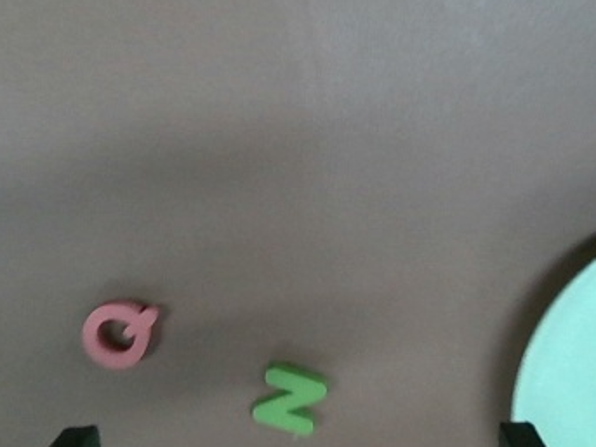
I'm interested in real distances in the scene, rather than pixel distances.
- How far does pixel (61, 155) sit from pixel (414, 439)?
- About 22.8 cm.
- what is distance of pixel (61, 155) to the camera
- About 32.9 cm.
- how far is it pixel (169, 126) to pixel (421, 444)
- About 20.7 cm.
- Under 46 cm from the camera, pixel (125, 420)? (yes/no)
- Yes.
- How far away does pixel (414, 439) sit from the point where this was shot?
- About 35.2 cm.
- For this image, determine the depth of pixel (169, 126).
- About 32.5 cm.
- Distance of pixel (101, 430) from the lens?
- About 35.8 cm.
